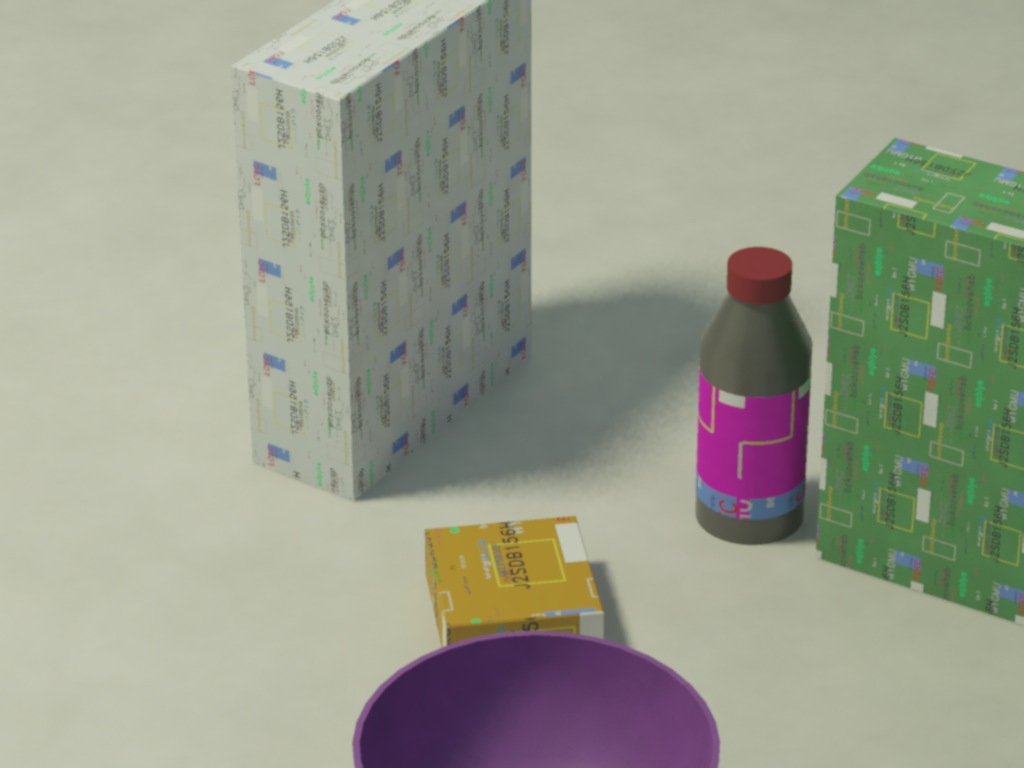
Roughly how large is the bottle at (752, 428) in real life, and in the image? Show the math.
Real size ≈ 14.6 cm
Edges: (748, 544), (760, 247)
Apparent size = sqrt((760 - 748)^2 + (544 - 247)^2) = 297 px
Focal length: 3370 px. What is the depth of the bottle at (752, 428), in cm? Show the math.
Depth = focal length * real size / apparent size = 3370 * 14.6 / 297 = 165.7 cm
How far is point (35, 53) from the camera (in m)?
2.030
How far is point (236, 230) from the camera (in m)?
1.852
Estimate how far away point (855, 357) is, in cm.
152.2
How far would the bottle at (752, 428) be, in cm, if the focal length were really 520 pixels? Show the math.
Depth = focal length * real size / apparent size = 520 * 14.6 / 297 = 25.6 cm
